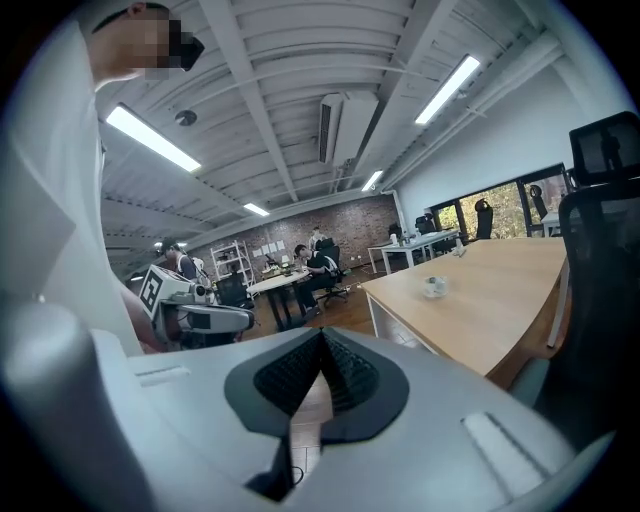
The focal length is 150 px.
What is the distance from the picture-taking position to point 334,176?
3.478m

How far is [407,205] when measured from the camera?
4431 mm

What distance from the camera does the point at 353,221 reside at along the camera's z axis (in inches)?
189.02

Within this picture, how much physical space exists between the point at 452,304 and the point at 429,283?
11.7cm

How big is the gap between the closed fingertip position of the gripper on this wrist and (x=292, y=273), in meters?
2.284

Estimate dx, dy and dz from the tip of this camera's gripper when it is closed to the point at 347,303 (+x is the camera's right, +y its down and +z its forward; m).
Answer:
(0.413, 0.737, 2.269)

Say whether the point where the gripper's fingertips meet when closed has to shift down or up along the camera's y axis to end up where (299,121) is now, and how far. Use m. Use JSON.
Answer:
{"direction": "up", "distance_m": 1.995}

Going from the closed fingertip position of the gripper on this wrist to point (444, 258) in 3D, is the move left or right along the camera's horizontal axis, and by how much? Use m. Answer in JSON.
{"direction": "right", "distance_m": 0.832}

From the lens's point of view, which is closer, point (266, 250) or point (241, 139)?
point (241, 139)

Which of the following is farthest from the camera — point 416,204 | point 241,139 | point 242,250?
point 242,250

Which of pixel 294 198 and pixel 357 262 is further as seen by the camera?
pixel 357 262

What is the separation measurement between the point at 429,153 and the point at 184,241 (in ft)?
24.650

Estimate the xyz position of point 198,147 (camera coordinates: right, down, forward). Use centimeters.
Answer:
(-176.1, -152.7, 152.6)

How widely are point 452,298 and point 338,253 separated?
2.365m

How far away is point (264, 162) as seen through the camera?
8.356 feet

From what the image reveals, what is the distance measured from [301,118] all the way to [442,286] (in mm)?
2537

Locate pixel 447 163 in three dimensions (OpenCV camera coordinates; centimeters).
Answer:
(272.4, -199.2, 245.1)

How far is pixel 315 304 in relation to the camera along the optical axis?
2.331 metres

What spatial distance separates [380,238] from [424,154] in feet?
9.267

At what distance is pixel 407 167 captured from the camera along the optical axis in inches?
119.82

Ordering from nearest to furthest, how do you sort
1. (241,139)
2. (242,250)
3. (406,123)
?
(241,139)
(406,123)
(242,250)

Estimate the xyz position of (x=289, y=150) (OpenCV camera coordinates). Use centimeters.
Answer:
(-59.6, -189.0, 240.3)

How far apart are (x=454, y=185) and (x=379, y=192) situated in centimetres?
236.2

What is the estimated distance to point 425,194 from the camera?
3.512 meters

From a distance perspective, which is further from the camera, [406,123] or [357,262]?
[357,262]

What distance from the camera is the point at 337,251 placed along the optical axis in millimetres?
2775

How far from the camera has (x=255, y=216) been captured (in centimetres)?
452.1
